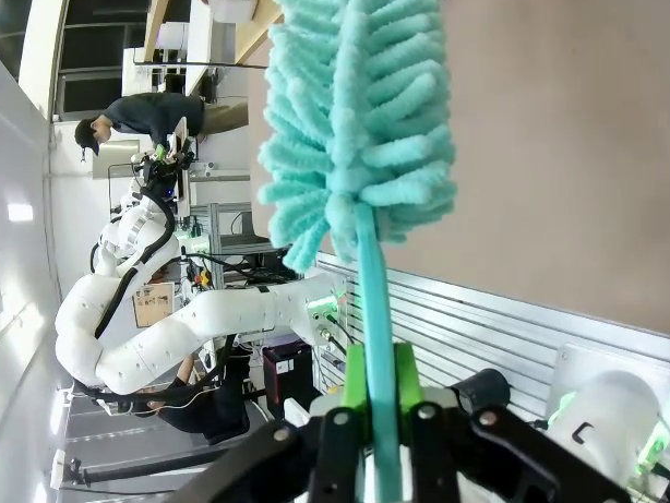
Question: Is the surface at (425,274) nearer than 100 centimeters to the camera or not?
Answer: Yep

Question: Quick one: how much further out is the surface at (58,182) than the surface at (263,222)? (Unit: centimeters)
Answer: By about 370.9 centimeters.

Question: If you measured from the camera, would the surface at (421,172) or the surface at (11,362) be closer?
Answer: The surface at (421,172) sits closer.

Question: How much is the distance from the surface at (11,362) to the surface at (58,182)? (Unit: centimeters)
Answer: 309.9 centimeters

